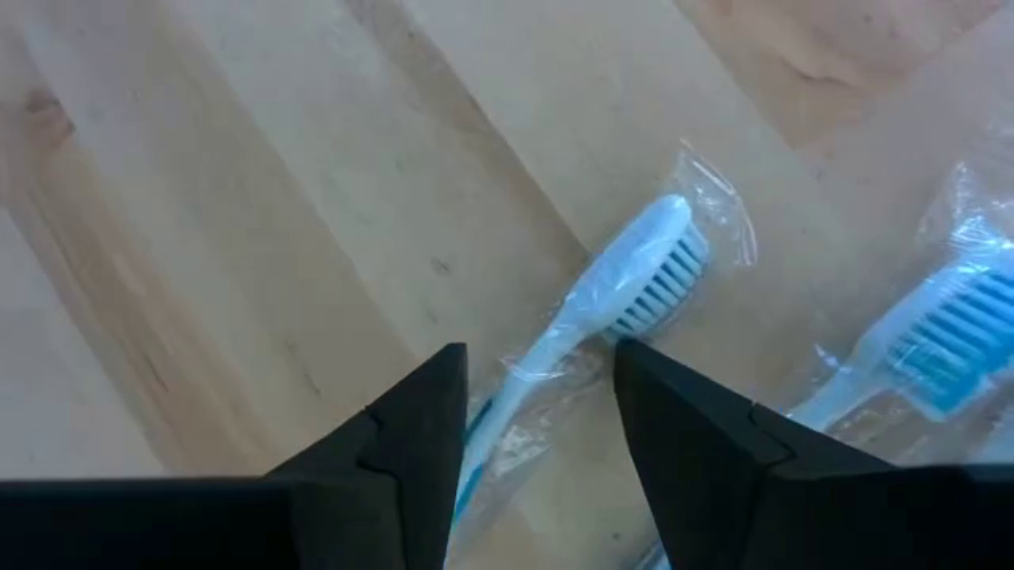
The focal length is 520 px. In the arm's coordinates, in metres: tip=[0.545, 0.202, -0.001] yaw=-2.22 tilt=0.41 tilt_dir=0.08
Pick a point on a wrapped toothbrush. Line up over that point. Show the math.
Wrapped toothbrush: at (610, 304)
Spot straight below the gripper: (554, 366)
Offset right in the picture ≈ 0.012 m
Offset up in the picture ≈ 0.014 m
Picture right, in the arm's axes = (cos(yaw), sin(yaw)) = (cos(-2.22), sin(-2.22)) = (-0.605, -0.797)
Picture up, in the arm's axes = (-sin(yaw), cos(yaw)) = (0.797, -0.605)
Move = offset right × picture right + offset up × picture up = 0.012 × (-0.605, -0.797) + 0.014 × (0.797, -0.605) = (0.004, -0.018) m
Goal = tip + move = (0.545, 0.202) + (0.004, -0.018) = (0.549, 0.184) m
Distance to move = √(0.004² + (-0.018)²) = 0.018 m
Lined up to begin with (within 0.02 m)? 0.018 < 0.02, so yes
